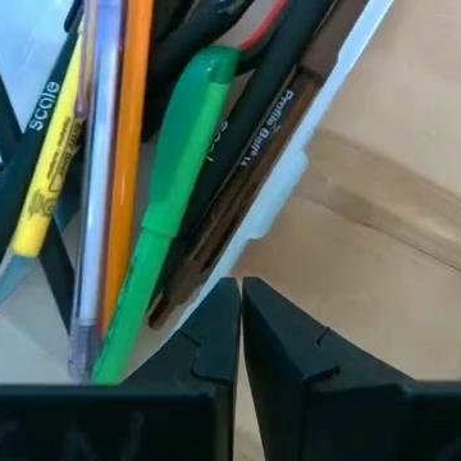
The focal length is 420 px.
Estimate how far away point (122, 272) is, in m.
0.115
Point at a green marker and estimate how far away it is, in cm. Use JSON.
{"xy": [172, 192], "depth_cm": 11.3}
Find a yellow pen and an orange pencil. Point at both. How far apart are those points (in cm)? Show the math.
Yellow pen: pixel (50, 155), depth: about 11.8 cm
Orange pencil: pixel (131, 115), depth: about 10.9 cm
Difference in the image plane: about 2.6 cm
Depth difference = 11.8 - 10.9 = 0.9 cm
Total distance = sqrt(difference in the image plane^2 + depth difference^2) = sqrt(2.6^2 + 0.9^2) = 2.8 cm
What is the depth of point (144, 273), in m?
0.114
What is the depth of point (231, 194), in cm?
12.3
